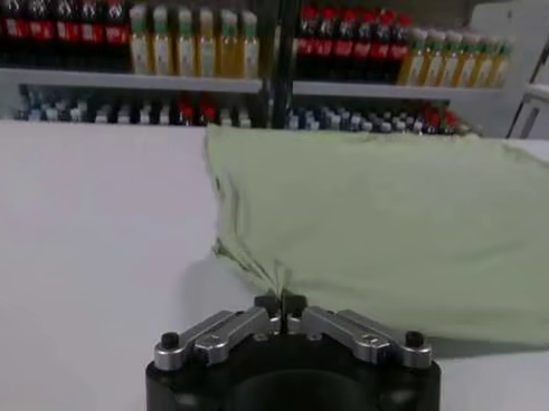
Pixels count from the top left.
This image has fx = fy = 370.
shallower of the point at (x=414, y=59) and the point at (x=18, y=69)	the point at (x=18, y=69)
shallower of the point at (x=174, y=39) and the point at (x=54, y=285)	the point at (x=54, y=285)
shallower of the point at (x=138, y=268) and the point at (x=69, y=390)	the point at (x=69, y=390)
the point at (x=464, y=326) range from camera	0.271 metres
the point at (x=464, y=326) to the point at (x=174, y=39) dist	1.203 metres
spatial distance the point at (x=18, y=69) to the point at (x=414, y=59)	1.326 metres
distance from the point at (x=69, y=390) to the point at (x=54, y=285)	0.098 metres
